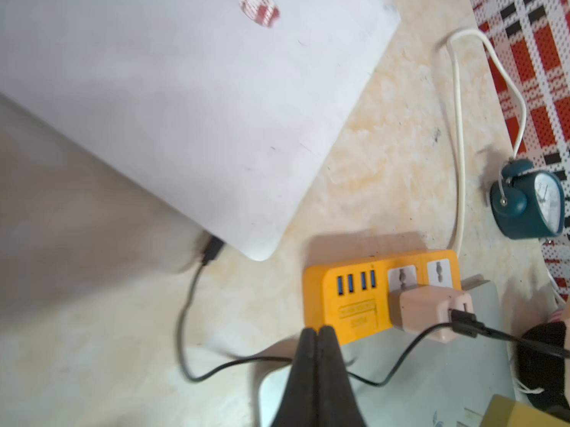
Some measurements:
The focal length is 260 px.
What would you say the width of the teal alarm clock is? Reply in plain English.
The teal alarm clock has a width of 10.6 cm.

Estimate the distance from the camera to the teal alarm clock. Reply in plain English.
The picture puts the teal alarm clock at a depth of 32.7 cm.

